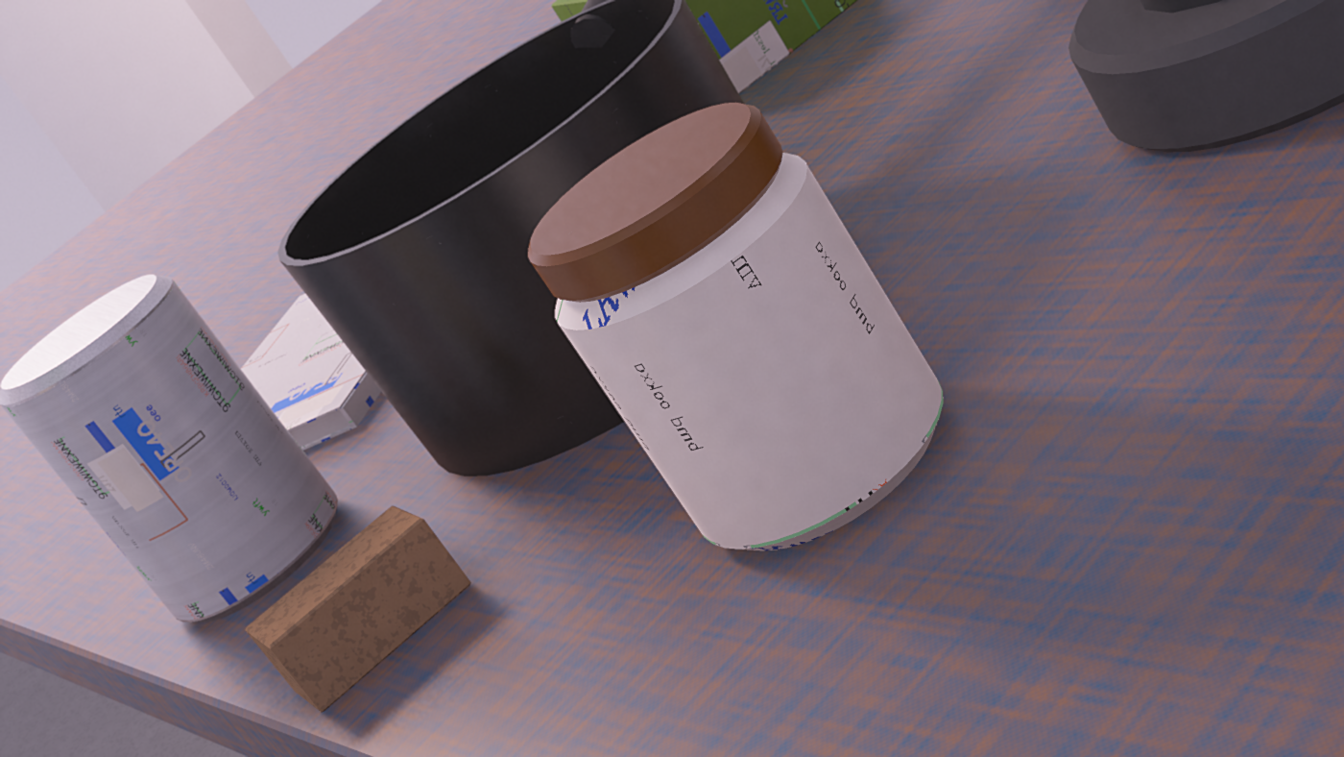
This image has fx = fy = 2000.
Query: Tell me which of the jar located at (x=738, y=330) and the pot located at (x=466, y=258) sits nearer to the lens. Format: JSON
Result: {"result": "jar"}
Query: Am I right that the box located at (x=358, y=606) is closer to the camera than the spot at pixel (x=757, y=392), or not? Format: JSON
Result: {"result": false}
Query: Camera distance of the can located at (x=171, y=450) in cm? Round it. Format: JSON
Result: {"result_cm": 69}
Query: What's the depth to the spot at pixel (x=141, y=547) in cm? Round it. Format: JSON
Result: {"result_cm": 71}
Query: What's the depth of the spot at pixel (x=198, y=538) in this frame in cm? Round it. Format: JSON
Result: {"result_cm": 70}
